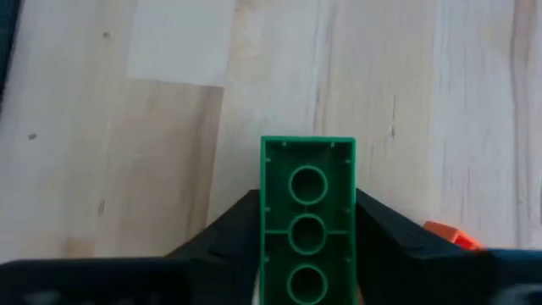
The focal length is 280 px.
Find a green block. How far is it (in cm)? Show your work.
Location: (307, 163)
Edge pixels: (261, 220), (354, 220)
Span in pixels = 354 - 261 = 93 px
Physical span ≈ 2.9 cm
Distance from the camera = focal length × physical span / span in pixels = 280 × 2.9 / 93 = 8.7 cm
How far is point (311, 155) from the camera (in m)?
0.094
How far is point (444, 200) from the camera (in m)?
0.110
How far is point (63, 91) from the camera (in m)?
0.114
